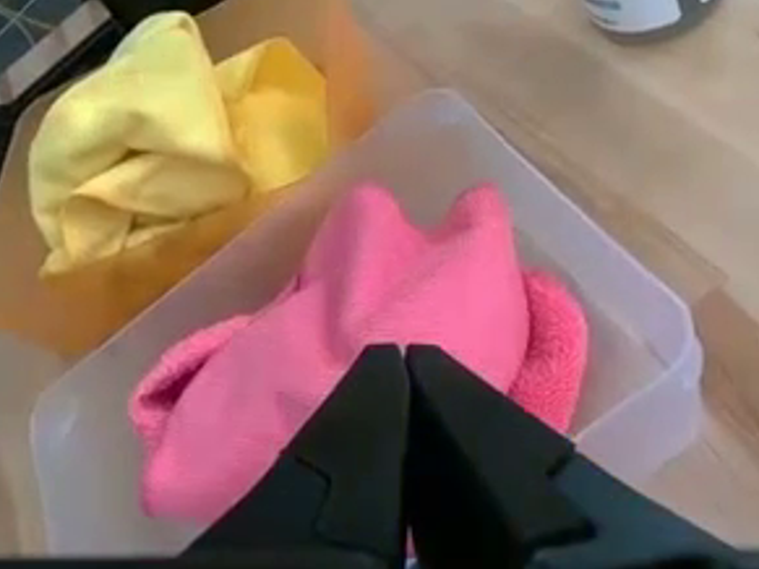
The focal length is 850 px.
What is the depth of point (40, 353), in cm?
54.9
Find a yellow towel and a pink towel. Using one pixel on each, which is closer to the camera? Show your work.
Yellow towel: pixel (173, 134), depth ≈ 42.3 cm
Pink towel: pixel (400, 285), depth ≈ 33.1 cm
Depths: 33.1 < 42.3
Closer to the camera: pink towel
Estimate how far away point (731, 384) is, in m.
0.319
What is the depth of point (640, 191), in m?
0.388
